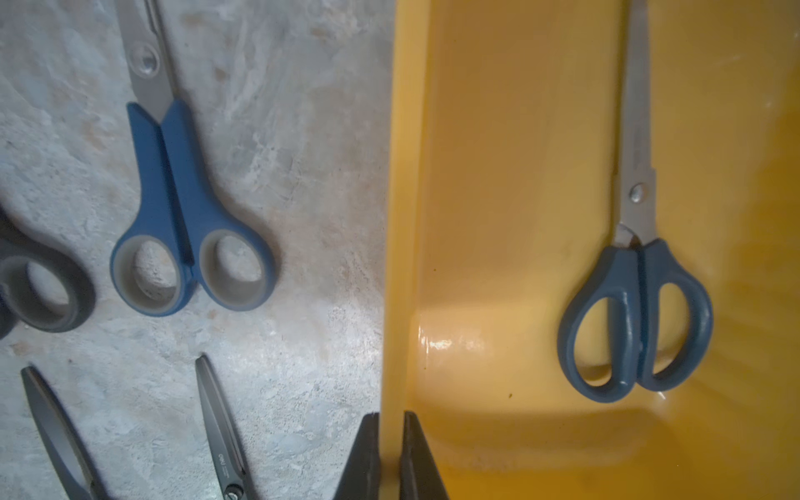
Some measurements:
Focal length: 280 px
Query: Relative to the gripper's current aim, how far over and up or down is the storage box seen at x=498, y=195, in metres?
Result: right 0.045, up 0.056
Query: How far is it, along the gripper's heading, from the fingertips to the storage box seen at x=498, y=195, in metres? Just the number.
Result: 0.056
